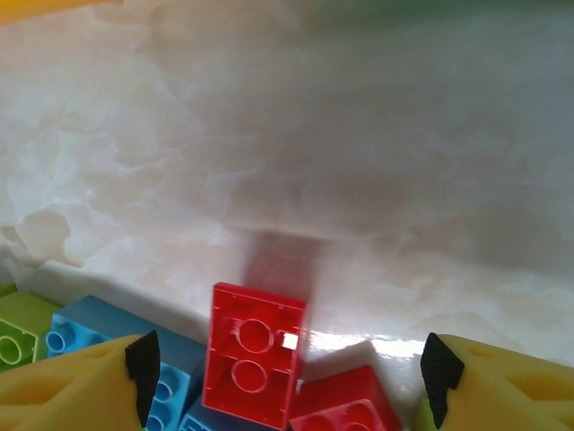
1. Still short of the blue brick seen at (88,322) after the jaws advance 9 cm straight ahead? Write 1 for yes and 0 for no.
0
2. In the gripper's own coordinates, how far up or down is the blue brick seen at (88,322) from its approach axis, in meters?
Shift 0.027 m down.
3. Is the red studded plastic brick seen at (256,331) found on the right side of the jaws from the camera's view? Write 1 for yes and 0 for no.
0
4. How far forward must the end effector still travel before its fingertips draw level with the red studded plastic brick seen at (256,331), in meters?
Close to 0.024 m.
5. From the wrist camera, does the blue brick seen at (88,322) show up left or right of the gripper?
Left, judging by the image.
